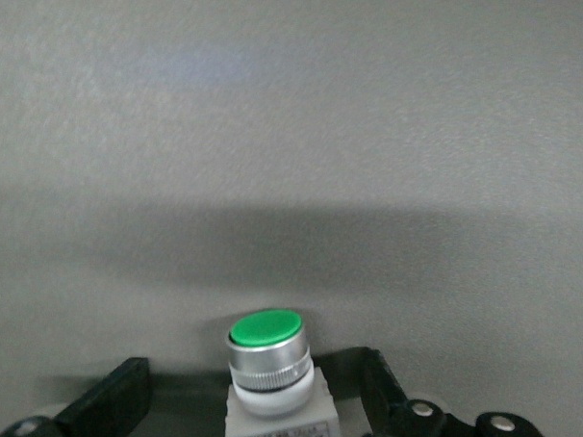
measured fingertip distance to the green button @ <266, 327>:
4.7 cm
